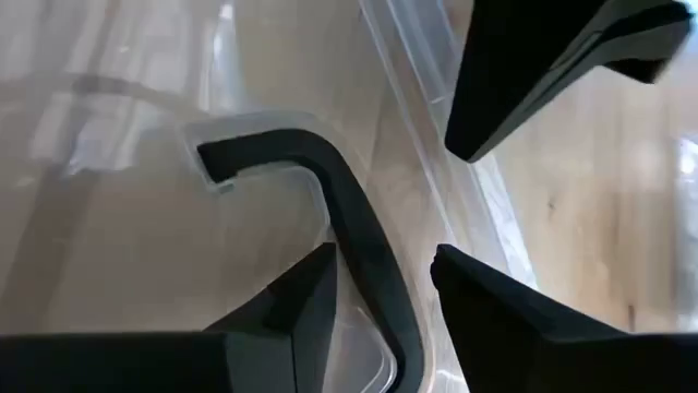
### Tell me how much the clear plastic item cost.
Can't tell its price from the photo.

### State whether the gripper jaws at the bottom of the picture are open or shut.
The jaws are open, with a gap between them.

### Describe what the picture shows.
A curved black piece runs along clear plastic on a light wooden surface, with dark gripper jaws at the bottom and another dark angular object at the top right.

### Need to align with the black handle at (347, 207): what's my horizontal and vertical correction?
1.3 centimetres left / 1.1 centimetres up.

